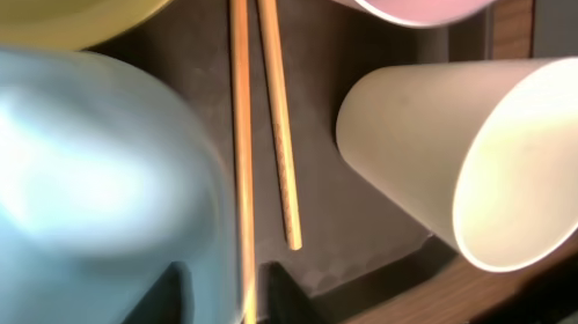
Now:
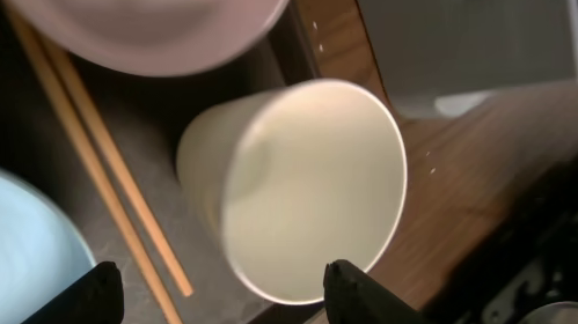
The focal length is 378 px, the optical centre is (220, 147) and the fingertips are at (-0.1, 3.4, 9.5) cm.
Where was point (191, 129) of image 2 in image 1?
[364, 86]
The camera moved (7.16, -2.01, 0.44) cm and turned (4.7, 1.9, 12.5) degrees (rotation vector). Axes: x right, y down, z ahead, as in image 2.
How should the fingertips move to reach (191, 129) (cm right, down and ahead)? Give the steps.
Same point in image 1: (364, 86)
Lens distortion: small
With the camera's turn undone = (364, 86) rotated by (-4.7, -1.9, -12.5) degrees = (335, 90)
Parallax in x = 335 - 191 = 144 px
Pixels from centre = 335 - 220 = 115 px
Depth = (focal length * move right - pixels from centre * move ahead) / parallax = (378 * 7.16 - 115 * 0.44) / 144 = (2706.48 - 50.6) / 144 = 2655.88 / 144 = 18.4 cm
Right of the camera = (x - centre x) * depth / focal length = (191 - 220) * 18.4 / 378 = -1.4 cm
Down from the camera = (y - centre y) * depth / focal length = (129 - 147) * 18.4 / 378 = -0.9 cm
Offset = (right, down, depth) - fingertips = (-1.4, -0.9, 18.4) - (-0.1, 3.4, 9.5) = (-1.3, -4.3, 8.9) cm
If I closed now, would that point be between the fingertips? no
